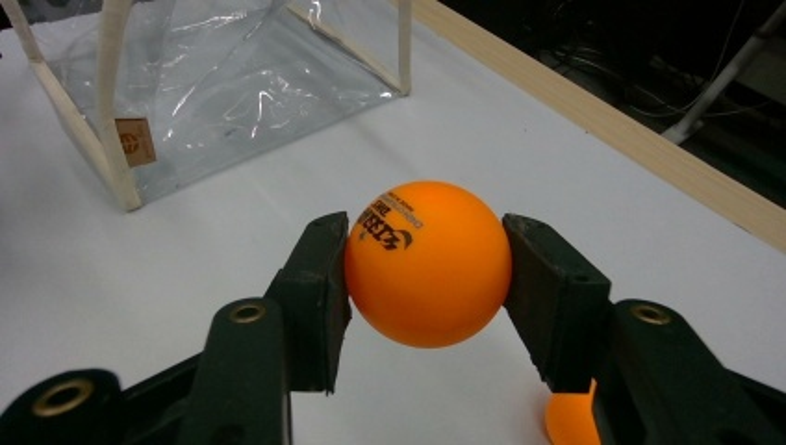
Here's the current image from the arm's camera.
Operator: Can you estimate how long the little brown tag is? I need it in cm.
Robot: 2.9 cm
